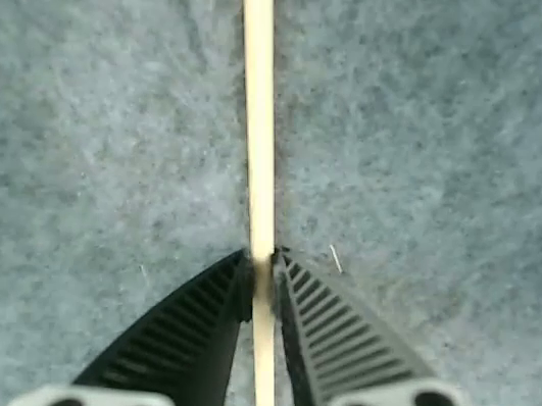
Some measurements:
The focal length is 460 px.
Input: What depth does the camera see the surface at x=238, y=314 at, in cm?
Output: Measured from the camera, the surface at x=238, y=314 is 11.2 centimeters away.
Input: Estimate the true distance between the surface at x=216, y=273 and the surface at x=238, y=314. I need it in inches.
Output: Taking depth into account, the surface at x=216, y=273 and the surface at x=238, y=314 are 0.4 inches apart.
